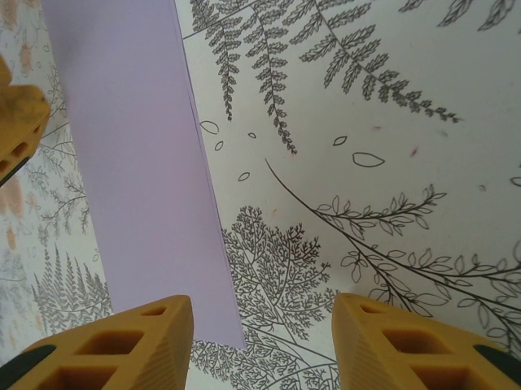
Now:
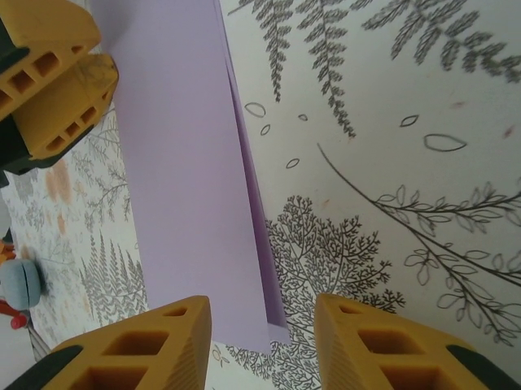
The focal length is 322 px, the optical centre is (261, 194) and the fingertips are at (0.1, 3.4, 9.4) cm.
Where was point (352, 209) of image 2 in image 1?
[296, 217]
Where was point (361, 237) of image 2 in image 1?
[304, 242]
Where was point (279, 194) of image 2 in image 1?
[233, 205]
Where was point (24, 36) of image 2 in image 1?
out of view
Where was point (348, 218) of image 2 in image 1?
[293, 226]
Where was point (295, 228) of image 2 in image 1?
[248, 236]
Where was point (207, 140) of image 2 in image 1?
[166, 154]
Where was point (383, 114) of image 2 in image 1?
[319, 134]
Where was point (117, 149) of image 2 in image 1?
[74, 162]
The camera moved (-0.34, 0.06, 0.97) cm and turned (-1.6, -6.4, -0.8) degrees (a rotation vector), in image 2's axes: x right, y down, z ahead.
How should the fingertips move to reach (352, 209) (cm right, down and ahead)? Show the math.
Same point in image 1: (296, 217)
Lens distortion: small
With the camera's turn undone = (296, 217) rotated by (1.6, 6.4, 0.8) degrees = (333, 209)
Parallax in x = 333 - 352 = -19 px
Pixels from centre = 333 - 261 = 72 px
Depth = (focal length × move right - pixels from centre × move ahead) / parallax = (322 × (-0.34) - 72 × 0.97) / (-19) = (-109.48 - 69.84) / (-19) = -179.32 / (-19) = 9.4 cm
Right of the camera = (x - centre x) × depth / focal length = (352 - 261) × 9.4 / 322 = 2.7 cm
Down from the camera = (y - centre y) × depth / focal length = (209 - 194) × 9.4 / 322 = 0.4 cm
Offset = (right, down, depth) - fingertips = (2.7, 0.4, 9.4) - (0.1, 3.4, 9.4) = (2.6, -3.0, 0.0) cm
Between the fingers? no
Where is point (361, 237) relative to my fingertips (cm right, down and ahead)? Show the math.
Same point in image 1: (304, 242)
Lens distortion: small
With the camera's turn undone = (304, 242) rotated by (1.6, 6.4, 0.8) degrees = (340, 235)
Parallax in x = 340 - 361 = -21 px
Pixels from centre = 340 - 261 = 79 px
Depth = (focal length × move right - pixels from centre × move ahead) / parallax = (322 × (-0.34) - 79 × 0.97) / (-21) = (-109.48 - 76.63) / (-21) = -186.11 / (-21) = 8.9 cm
Right of the camera = (x - centre x) × depth / focal length = (361 - 261) × 8.9 / 322 = 2.8 cm
Down from the camera = (y - centre y) × depth / focal length = (237 - 194) × 8.9 / 322 = 1.2 cm
Offset = (right, down, depth) - fingertips = (2.8, 1.2, 8.9) - (0.1, 3.4, 9.4) = (2.7, -2.2, -0.5) cm
Between the fingers? no
